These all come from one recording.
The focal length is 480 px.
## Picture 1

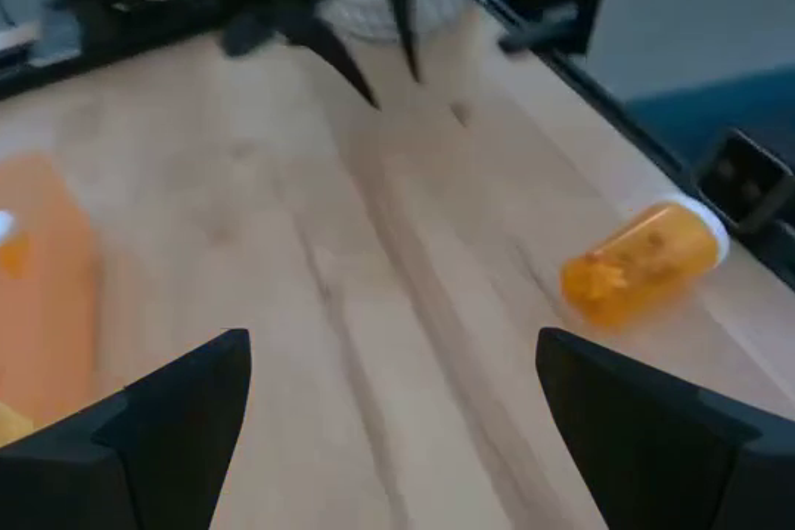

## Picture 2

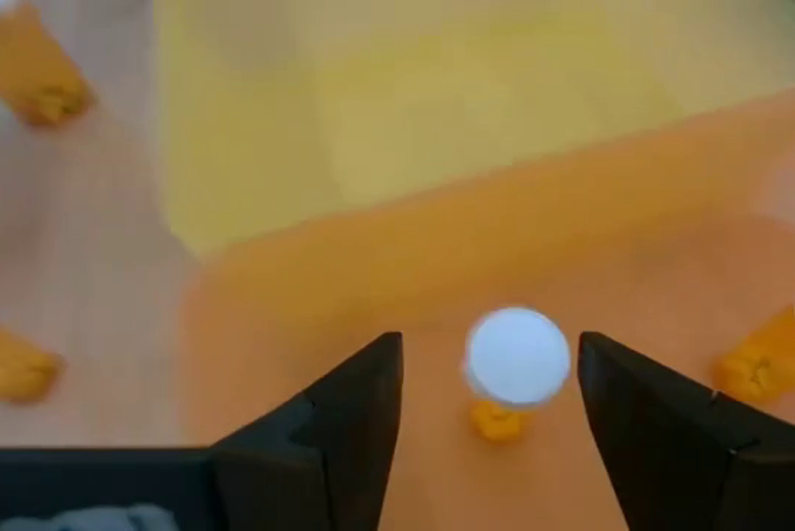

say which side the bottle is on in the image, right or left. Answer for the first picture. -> right
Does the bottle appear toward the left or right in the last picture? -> left
